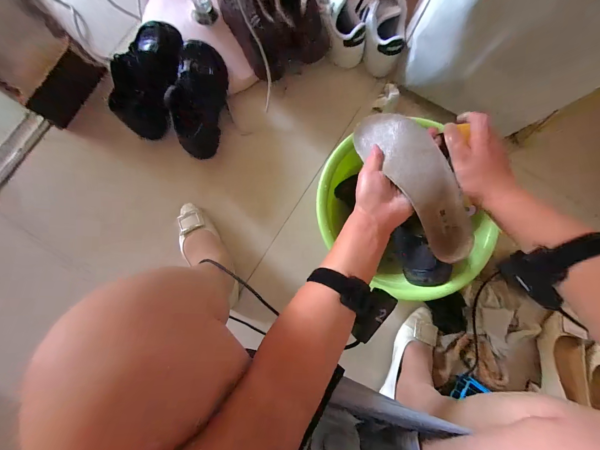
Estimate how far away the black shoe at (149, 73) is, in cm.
61.0
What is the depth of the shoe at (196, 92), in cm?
61.2
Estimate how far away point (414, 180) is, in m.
0.348
